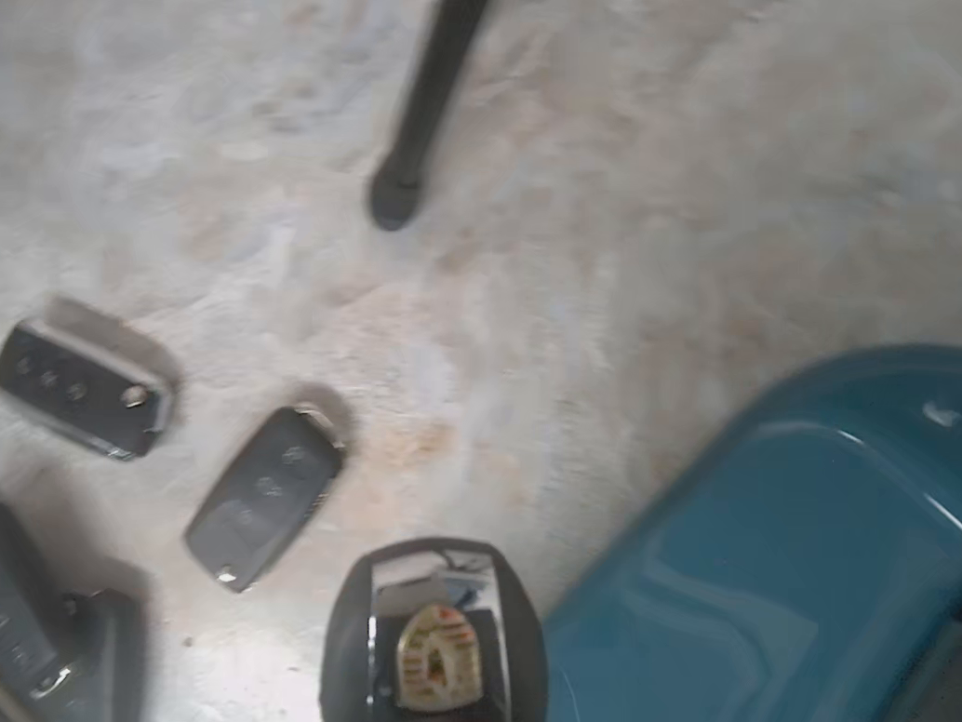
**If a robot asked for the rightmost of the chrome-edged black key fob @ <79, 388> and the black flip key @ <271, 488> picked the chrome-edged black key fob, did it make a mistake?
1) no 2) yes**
2

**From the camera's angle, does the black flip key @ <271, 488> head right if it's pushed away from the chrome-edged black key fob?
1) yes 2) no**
1

